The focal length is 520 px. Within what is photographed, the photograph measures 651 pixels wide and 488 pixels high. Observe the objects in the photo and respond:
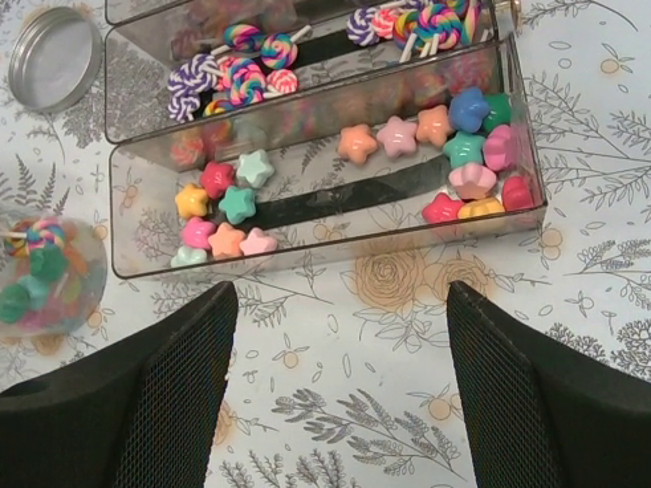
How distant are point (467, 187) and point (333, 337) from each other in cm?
11.3

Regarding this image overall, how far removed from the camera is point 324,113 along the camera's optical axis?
28.6 cm

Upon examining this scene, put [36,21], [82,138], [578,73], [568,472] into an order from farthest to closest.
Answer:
[36,21]
[82,138]
[578,73]
[568,472]

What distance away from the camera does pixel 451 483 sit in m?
0.27

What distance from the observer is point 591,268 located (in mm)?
256

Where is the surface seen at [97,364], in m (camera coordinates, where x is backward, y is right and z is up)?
(-0.089, -0.038, -0.020)

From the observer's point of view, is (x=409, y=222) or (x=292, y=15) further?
(x=292, y=15)

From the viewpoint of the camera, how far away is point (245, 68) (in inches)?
13.37

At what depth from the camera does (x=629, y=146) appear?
0.26m

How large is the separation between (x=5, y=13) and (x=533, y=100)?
0.45 metres

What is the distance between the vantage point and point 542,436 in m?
0.08

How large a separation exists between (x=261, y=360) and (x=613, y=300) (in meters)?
0.20

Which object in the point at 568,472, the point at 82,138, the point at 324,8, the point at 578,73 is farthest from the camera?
the point at 82,138

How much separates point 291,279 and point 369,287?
4.9 cm

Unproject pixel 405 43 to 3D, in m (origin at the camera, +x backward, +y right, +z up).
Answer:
(-0.295, 0.046, 0.116)

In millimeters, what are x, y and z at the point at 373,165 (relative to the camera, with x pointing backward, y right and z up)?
(-306, 28, 47)

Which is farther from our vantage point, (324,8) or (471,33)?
(324,8)

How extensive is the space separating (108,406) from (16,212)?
309 mm

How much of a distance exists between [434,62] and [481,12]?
0.05m

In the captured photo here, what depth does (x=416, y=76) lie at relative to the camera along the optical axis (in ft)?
0.83

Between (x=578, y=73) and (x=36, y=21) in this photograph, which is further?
(x=36, y=21)

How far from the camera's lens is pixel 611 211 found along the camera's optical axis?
0.26 metres

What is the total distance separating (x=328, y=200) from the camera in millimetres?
313
